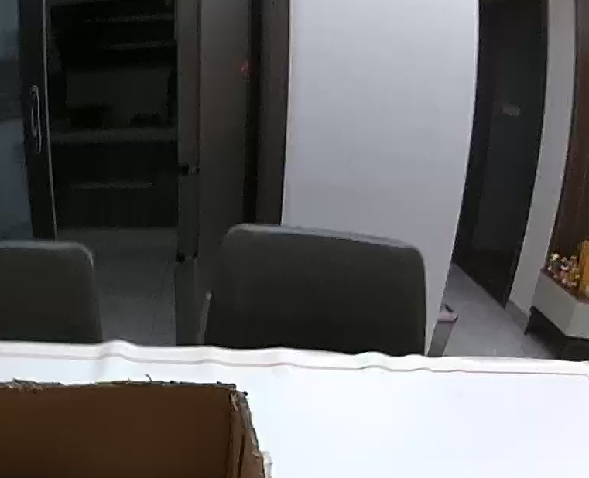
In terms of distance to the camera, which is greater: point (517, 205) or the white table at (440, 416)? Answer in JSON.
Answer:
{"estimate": "point (517, 205)"}
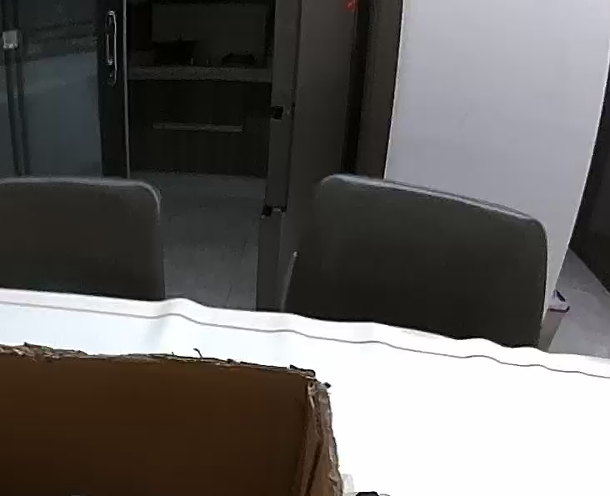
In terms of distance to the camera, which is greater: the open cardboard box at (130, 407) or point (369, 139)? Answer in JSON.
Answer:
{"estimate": "point (369, 139)"}
